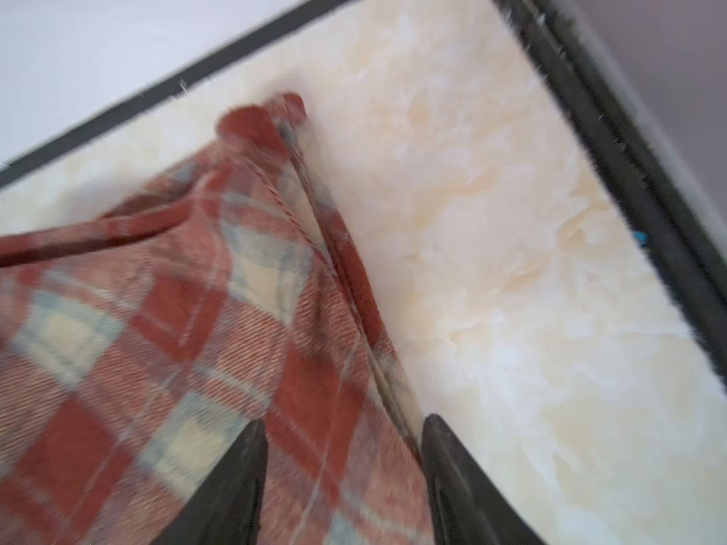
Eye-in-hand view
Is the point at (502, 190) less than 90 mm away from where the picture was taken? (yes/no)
no
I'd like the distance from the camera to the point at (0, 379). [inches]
5.6 in or so.
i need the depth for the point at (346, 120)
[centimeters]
18.7 cm.
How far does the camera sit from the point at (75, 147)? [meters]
The camera is 0.227 m from the point at (75, 147).
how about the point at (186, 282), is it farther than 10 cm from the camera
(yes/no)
yes
